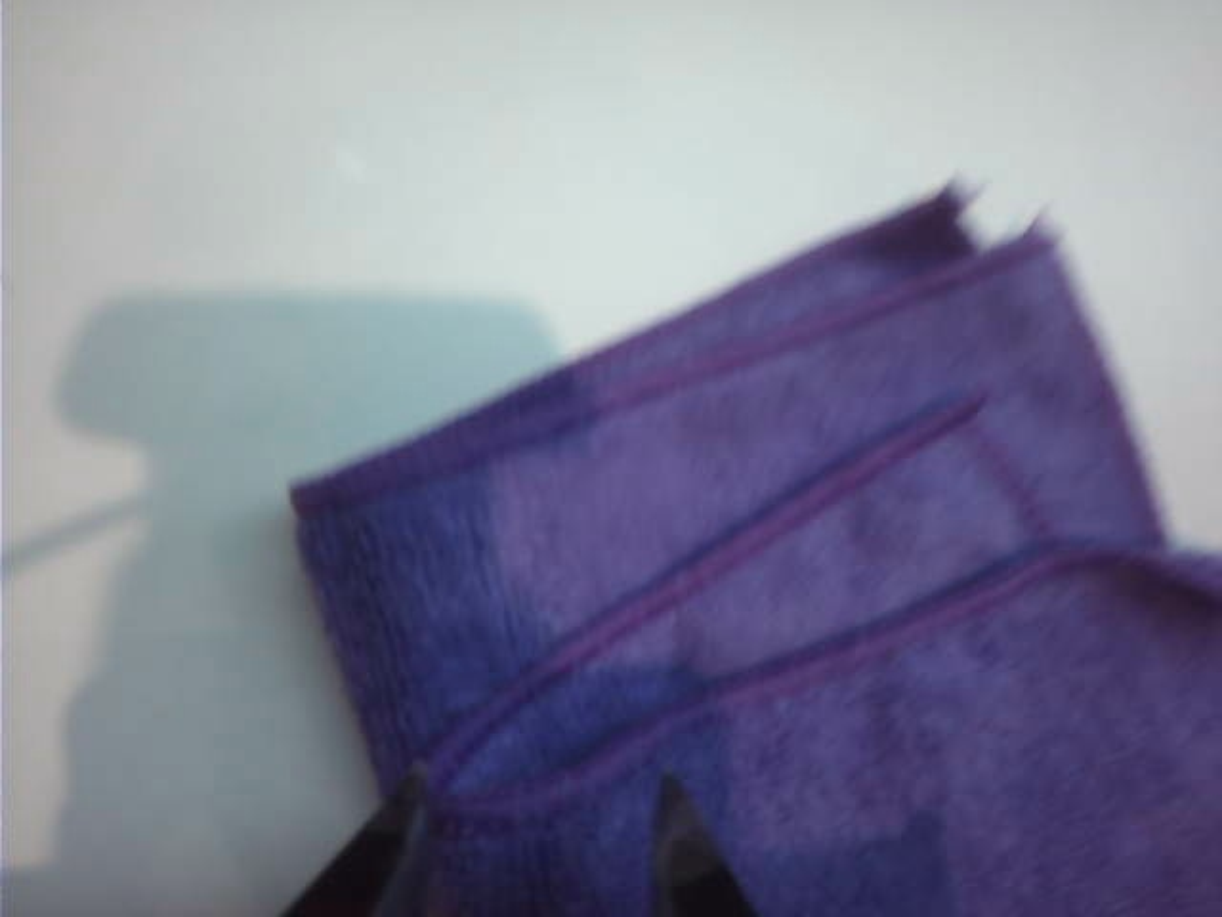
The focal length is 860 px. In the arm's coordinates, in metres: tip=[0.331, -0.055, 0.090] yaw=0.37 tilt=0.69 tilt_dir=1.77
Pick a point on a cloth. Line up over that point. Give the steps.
Cloth: at (802, 574)
Where the gripper would land: (527, 746)
Offset right in the picture: about 0.048 m
Offset up in the picture: about 0.029 m
Picture right, in the arm's axes = (cos(yaw), sin(yaw)) = (cos(0.37), sin(0.37)) = (0.932, 0.362)
Picture up, in the arm's axes = (-sin(yaw), cos(yaw)) = (-0.362, 0.932)
Move = offset right * picture right + offset up * picture up = 0.048 * (0.932, 0.362) + 0.029 * (-0.362, 0.932) = (0.034, 0.044) m
Target = tip + move = (0.331, -0.055) + (0.034, 0.044) = (0.365, -0.011) m
Distance to move = sqrt(0.034^2 + 0.044^2) = 0.056 m
Already lined up (within 0.02 m)? 0.056 >= 0.02, so no
